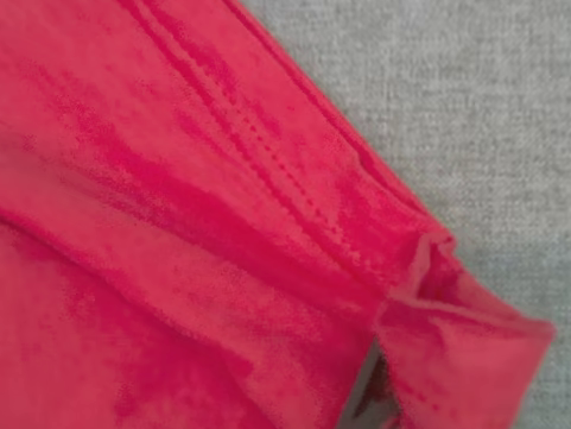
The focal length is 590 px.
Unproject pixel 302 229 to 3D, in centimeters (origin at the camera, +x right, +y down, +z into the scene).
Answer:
(0.3, 0.3, 11.4)

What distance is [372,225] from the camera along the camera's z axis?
0.110 metres

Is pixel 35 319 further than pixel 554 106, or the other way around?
pixel 35 319

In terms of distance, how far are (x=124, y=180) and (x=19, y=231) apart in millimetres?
26

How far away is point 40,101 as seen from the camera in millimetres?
134

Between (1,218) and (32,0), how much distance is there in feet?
0.151

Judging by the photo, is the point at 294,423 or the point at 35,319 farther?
the point at 35,319

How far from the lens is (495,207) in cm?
10.9

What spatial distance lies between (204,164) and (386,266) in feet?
0.136

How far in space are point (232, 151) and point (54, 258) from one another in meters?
0.045

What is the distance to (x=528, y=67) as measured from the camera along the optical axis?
0.357 feet

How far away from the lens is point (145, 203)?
125 millimetres

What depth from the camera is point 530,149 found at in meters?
0.108

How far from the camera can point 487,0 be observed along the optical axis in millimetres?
113

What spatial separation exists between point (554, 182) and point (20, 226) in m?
0.109

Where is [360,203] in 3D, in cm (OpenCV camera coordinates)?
(1.4, -0.2, 11.1)

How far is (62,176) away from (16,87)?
22 millimetres

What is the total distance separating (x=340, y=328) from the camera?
110mm

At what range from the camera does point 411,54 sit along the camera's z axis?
0.117m

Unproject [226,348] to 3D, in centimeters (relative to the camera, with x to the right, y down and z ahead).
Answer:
(-1.1, 2.6, 11.7)

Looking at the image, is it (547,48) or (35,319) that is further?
(35,319)
